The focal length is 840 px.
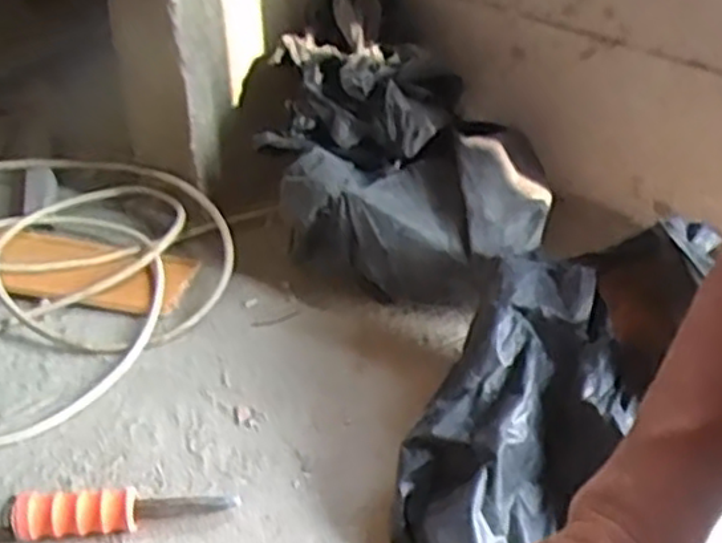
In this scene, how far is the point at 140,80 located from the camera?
3.006 ft

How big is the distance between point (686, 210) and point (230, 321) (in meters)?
0.480

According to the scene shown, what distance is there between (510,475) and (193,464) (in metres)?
0.264

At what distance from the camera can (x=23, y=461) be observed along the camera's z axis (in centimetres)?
69.1

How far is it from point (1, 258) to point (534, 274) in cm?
53.1

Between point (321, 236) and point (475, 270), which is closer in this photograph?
point (475, 270)

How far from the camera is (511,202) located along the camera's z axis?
797mm

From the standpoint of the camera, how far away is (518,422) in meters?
0.615

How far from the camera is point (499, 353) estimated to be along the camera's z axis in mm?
645

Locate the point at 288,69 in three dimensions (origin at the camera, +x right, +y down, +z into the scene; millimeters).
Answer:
(-79, -221, 918)

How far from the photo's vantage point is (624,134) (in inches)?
34.34

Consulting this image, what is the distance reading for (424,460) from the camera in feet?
2.065

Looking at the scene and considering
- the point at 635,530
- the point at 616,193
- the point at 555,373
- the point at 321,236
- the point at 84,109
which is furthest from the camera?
the point at 84,109

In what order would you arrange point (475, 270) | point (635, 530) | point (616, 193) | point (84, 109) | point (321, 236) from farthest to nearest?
point (84, 109) > point (616, 193) > point (321, 236) > point (475, 270) > point (635, 530)

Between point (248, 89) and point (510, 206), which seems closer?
point (510, 206)

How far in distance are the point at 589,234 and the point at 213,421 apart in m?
0.477

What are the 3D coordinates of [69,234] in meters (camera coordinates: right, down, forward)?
(-0.323, -0.041, 0.928)

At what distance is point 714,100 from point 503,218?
23.0cm

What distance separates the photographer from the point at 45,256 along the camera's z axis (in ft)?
2.897

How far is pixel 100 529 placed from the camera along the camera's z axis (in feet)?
2.073

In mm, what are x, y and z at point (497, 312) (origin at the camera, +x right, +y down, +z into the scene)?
(105, 32, 648)

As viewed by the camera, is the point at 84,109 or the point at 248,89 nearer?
the point at 248,89

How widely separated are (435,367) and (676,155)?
32.4 cm
